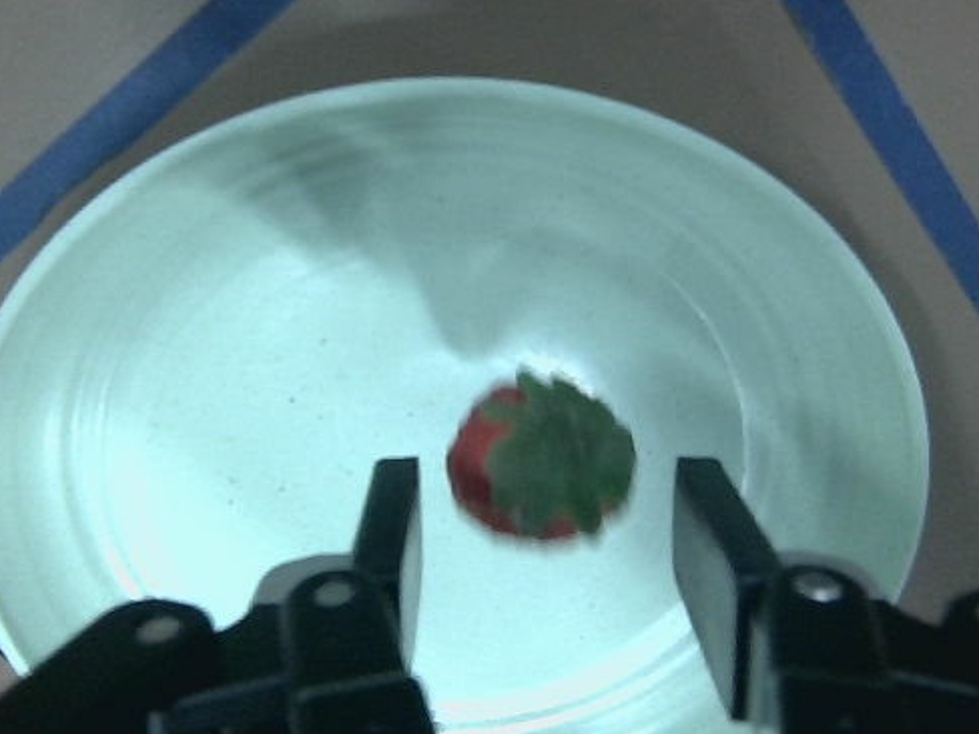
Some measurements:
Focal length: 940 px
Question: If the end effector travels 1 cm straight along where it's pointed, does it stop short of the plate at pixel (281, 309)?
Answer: Yes

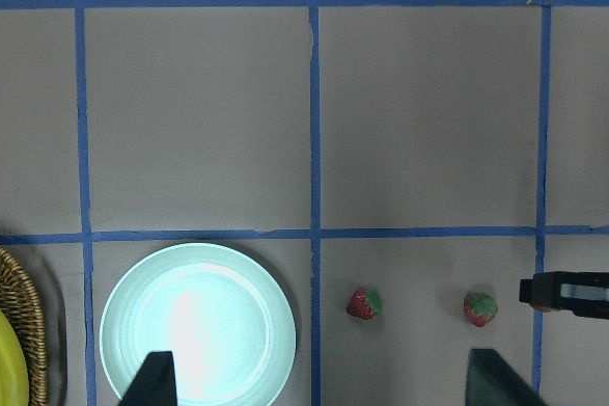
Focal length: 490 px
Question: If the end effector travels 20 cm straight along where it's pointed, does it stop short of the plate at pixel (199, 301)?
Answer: Yes

